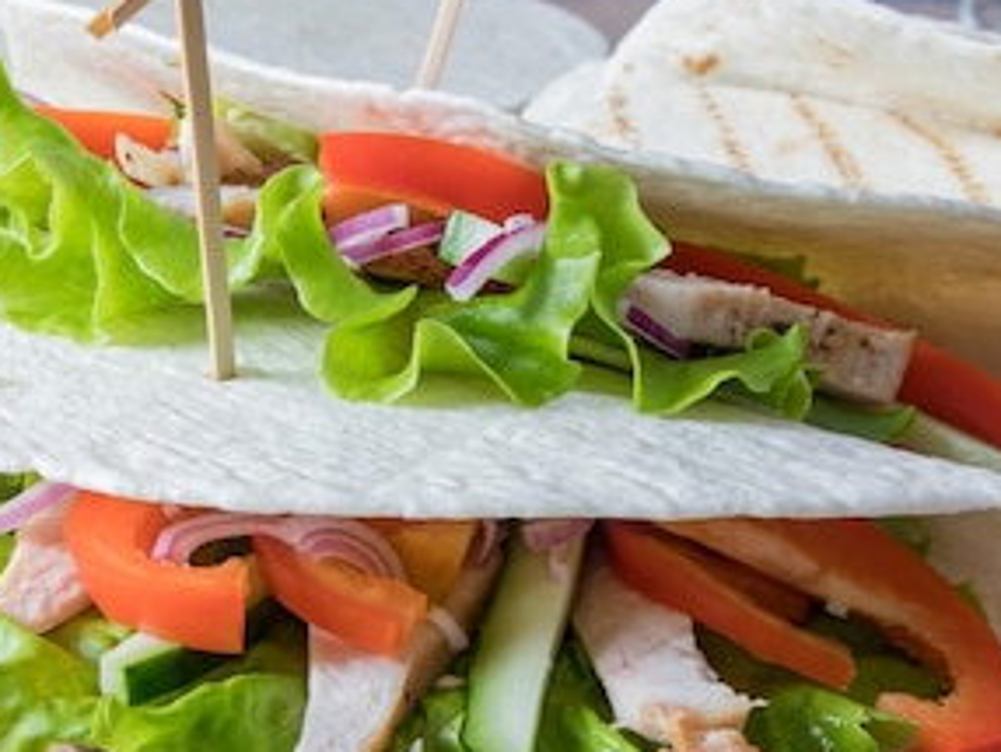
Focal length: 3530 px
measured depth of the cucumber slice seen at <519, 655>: 47.6cm
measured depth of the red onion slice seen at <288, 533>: 47.7cm
